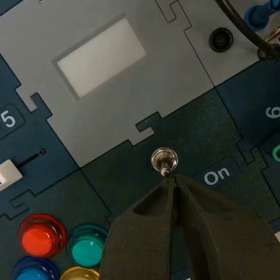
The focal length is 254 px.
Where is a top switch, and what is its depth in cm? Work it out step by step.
Pixel: (164, 162)
Opposite edges: (154, 150), (174, 169)
Span in pixels = sqrt((174 - 154)^2 + (169 - 150)^2) = 28 px
Physical span: about 1.8 cm
Depth = focal length * physical span / span in pixels = 254 * 1.8 / 28 = 16.3 cm
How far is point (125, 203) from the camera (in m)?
0.168
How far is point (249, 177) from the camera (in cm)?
16.4
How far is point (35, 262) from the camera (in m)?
0.173
